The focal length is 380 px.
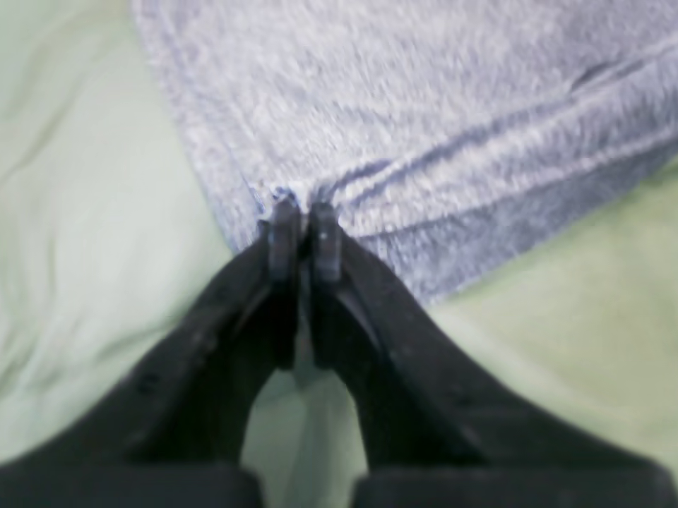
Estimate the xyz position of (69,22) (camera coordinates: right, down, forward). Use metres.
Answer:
(-0.156, -0.134, 0.209)

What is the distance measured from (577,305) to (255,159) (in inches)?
6.74

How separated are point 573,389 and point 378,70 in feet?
0.603

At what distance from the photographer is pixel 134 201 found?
0.615 ft

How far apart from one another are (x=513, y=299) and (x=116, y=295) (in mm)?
191

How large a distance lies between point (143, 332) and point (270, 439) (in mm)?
77

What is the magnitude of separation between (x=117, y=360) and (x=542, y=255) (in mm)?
208

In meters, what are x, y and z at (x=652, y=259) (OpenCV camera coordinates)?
(0.153, 0.003, 0.199)

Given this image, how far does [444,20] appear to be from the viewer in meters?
0.225

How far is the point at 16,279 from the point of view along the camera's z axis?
174 mm

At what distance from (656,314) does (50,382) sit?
28.4cm

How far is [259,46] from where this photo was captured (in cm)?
21.5

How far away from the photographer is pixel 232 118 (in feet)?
0.655

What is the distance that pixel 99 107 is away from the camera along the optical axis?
0.198 m

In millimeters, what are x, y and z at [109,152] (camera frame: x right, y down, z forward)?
(-121, -53, 193)

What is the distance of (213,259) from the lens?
0.183m

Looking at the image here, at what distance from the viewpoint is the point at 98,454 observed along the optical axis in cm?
4.8

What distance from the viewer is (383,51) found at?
0.217 m
